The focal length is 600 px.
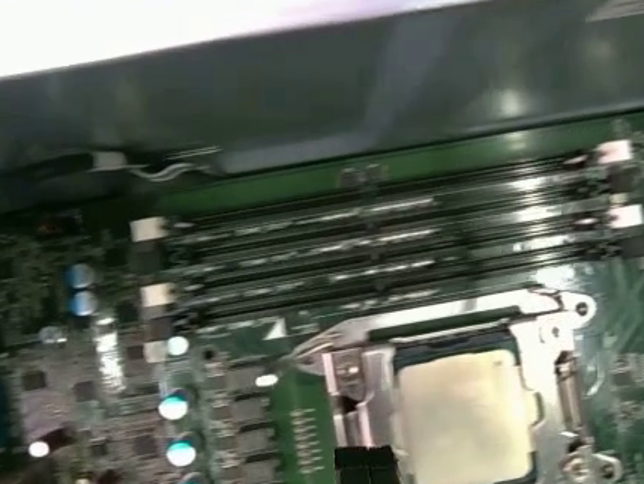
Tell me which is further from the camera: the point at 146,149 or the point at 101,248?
the point at 101,248

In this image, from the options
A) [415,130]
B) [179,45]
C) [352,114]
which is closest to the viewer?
[179,45]

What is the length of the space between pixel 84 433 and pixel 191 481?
39mm

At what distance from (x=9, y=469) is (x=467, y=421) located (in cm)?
14.5

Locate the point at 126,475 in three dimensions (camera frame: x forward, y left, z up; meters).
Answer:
(0.198, 0.065, -0.077)

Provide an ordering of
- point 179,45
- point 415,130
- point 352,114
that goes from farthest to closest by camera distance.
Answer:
1. point 415,130
2. point 352,114
3. point 179,45

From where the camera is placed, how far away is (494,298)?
198 mm

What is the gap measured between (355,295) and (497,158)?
0.066m

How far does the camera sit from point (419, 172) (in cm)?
19.9

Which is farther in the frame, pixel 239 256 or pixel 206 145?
pixel 239 256

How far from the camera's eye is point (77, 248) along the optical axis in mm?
198

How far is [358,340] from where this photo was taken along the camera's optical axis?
7.75 inches

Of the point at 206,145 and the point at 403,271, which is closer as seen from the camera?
the point at 206,145

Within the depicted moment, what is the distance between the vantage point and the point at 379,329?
0.647 feet

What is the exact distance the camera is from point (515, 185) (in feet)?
0.651

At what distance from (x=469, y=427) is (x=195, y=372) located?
9.1 cm

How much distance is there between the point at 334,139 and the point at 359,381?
0.256 feet

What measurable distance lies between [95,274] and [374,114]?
10.6 cm

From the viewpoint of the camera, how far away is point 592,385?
0.201m

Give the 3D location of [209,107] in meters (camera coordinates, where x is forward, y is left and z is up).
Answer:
(0.128, 0.024, 0.029)

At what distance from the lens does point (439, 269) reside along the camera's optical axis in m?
0.198

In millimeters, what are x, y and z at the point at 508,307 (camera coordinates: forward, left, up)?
(197, -62, -22)

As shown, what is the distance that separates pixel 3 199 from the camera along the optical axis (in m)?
0.161
